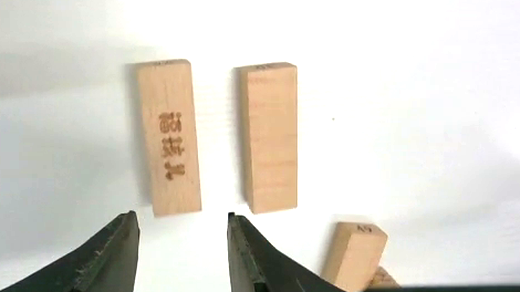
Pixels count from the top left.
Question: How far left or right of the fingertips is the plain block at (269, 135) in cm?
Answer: right 4.1 cm

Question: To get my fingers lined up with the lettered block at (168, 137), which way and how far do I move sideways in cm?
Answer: left 0.7 cm

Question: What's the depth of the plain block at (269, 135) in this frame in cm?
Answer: approx. 21.1 cm

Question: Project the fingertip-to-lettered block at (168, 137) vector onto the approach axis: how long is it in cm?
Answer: approx. 6.1 cm

